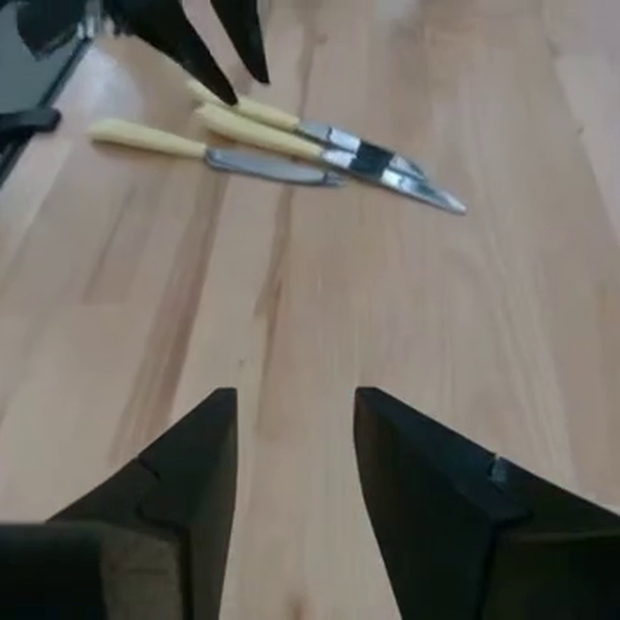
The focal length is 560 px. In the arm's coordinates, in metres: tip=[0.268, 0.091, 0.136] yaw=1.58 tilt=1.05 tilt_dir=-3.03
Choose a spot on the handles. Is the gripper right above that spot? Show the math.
Handles: pixel (243, 126)
Spot straight below the gripper: (335, 586)
Offset right in the picture ≈ -0.033 m
Offset up in the picture ≈ 0.314 m
Picture right, in the arm's axes = (cos(yaw), sin(yaw)) = (cos(1.58), sin(1.58)) = (-0.009, 1.000)
Picture up, in the arm's axes = (-sin(yaw), cos(yaw)) = (-1.000, -0.009)
Move = offset right · picture right + offset up · picture up = -0.033 · (-0.009, 1.000) + 0.314 · (-1.000, -0.009) = (-0.314, -0.036) m
Goal = tip + move = (0.268, 0.091) + (-0.314, -0.036) = (-0.046, 0.055) m
Distance to move = √((-0.314)² + (-0.036)²) = 0.316 m
Lined up (within 0.02 m)? 0.316 ≥ 0.02, so no
